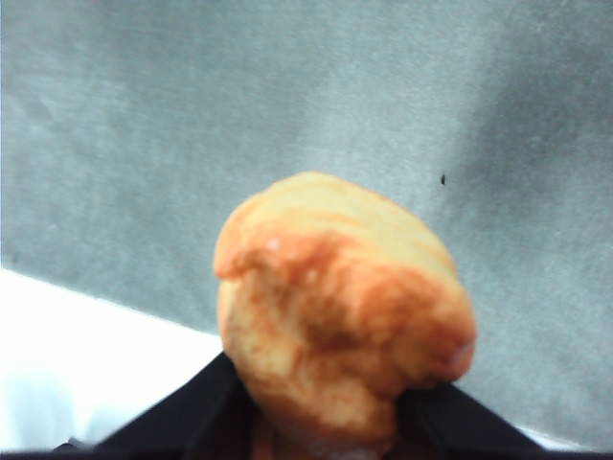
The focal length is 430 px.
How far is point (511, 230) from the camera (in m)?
0.232
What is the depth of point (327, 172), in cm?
26.4
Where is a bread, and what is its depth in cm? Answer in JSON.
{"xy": [340, 307], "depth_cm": 7.3}
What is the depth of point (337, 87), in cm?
25.5
